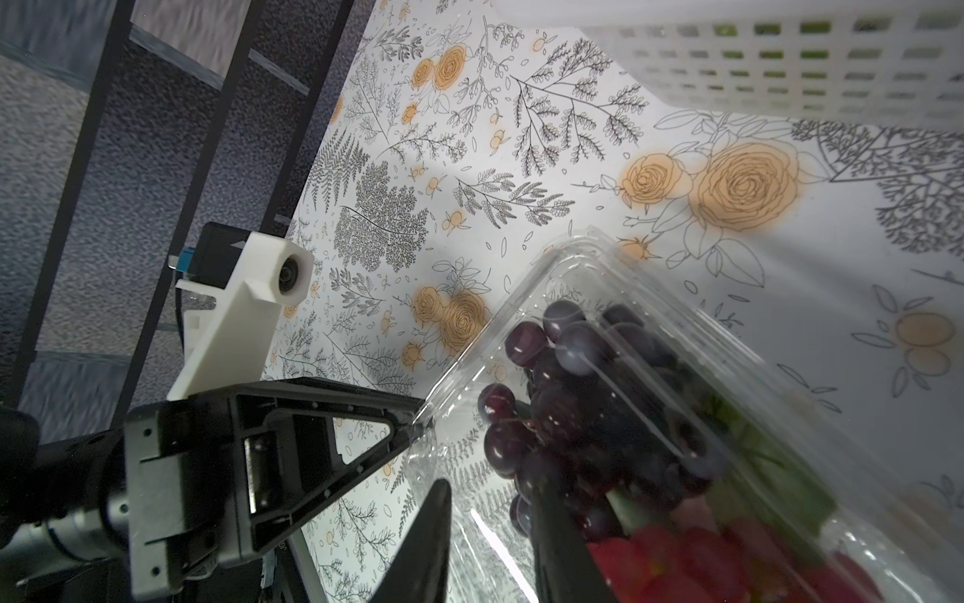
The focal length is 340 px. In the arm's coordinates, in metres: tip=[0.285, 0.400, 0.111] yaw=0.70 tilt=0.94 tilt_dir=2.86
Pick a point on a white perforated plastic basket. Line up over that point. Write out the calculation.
White perforated plastic basket: at (865, 61)
Going straight down, the gripper lands at: (552, 474)
Error right in the picture: about 0.103 m
Error up in the picture: about 0.112 m
Picture right, in the arm's axes = (cos(yaw), sin(yaw)) = (cos(0.70), sin(0.70)) = (0.765, 0.644)
Picture up, in the arm's axes = (-sin(yaw), cos(yaw)) = (-0.644, 0.765)
Move = error right * picture right + error up * picture up = 0.103 * (0.765, 0.644) + 0.112 * (-0.644, 0.765) = (0.007, 0.152) m
New position = tip + move = (0.285, 0.400) + (0.007, 0.152) = (0.292, 0.552) m
Distance to move = sqrt(0.007^2 + 0.152^2) = 0.152 m
Already lined up (within 0.02 m)? 0.152 >= 0.02, so no
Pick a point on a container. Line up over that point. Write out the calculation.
Container: at (815, 472)
Going straight down, the gripper lands at: (552, 474)
Error right in the picture: about 0.079 m
Error up in the picture: about 0.002 m
Picture right, in the arm's axes = (cos(yaw), sin(yaw)) = (cos(0.70), sin(0.70)) = (0.765, 0.644)
Picture up, in the arm's axes = (-sin(yaw), cos(yaw)) = (-0.644, 0.765)
Move = error right * picture right + error up * picture up = 0.079 * (0.765, 0.644) + 0.002 * (-0.644, 0.765) = (0.059, 0.052) m
New position = tip + move = (0.285, 0.400) + (0.059, 0.052) = (0.344, 0.452) m
Distance to move = sqrt(0.059^2 + 0.052^2) = 0.079 m
Already lined up (within 0.02 m)? 0.079 >= 0.02, so no
